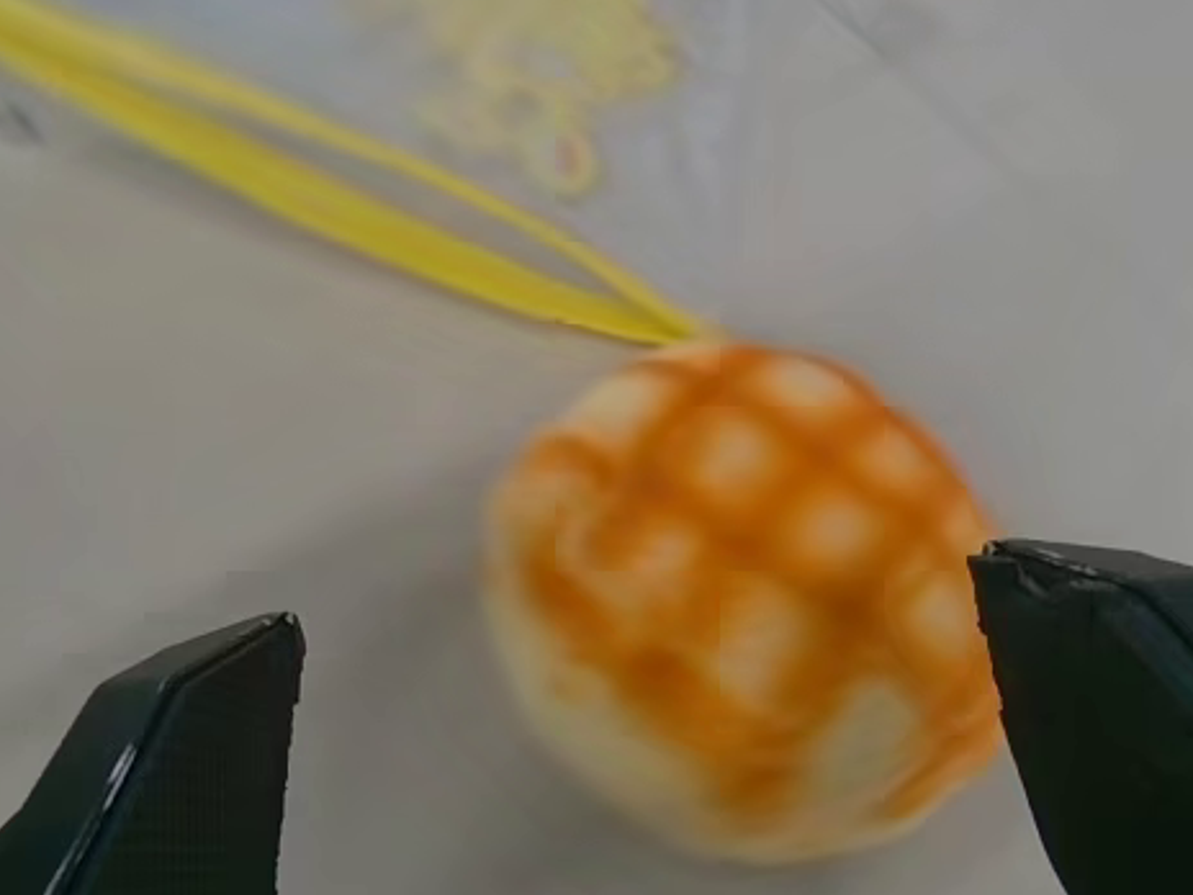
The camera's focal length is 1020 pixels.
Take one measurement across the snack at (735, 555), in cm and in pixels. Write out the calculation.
True span ≈ 8.2 cm
Edge pixels: (724, 339), (752, 863)
Span in pixels = √((752 - 724)² + (863 - 339)²) = 525 px
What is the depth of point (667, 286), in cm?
21.3
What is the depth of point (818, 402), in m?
0.159
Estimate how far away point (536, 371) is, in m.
0.196
